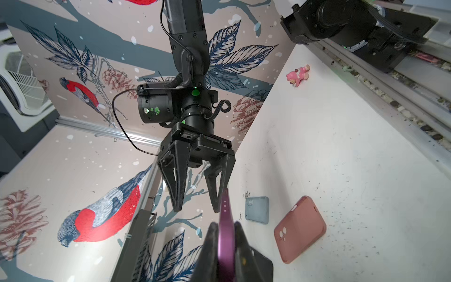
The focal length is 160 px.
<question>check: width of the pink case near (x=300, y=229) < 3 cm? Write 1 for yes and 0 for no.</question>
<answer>0</answer>
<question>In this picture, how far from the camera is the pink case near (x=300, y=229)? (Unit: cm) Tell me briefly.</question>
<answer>I'd estimate 35.0 cm.</answer>
